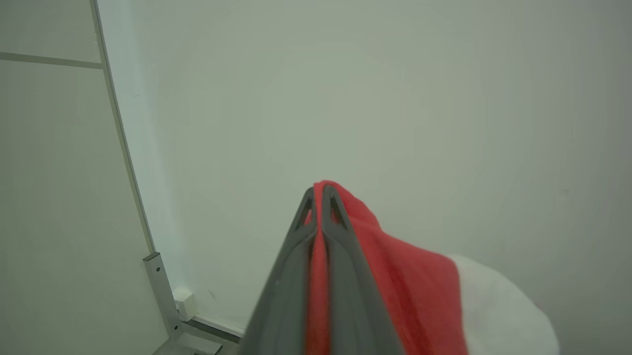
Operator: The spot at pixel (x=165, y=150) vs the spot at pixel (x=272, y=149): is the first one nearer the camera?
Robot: No
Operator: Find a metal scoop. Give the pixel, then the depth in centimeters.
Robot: Not in view
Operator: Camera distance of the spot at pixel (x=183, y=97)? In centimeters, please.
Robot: 62.6 cm
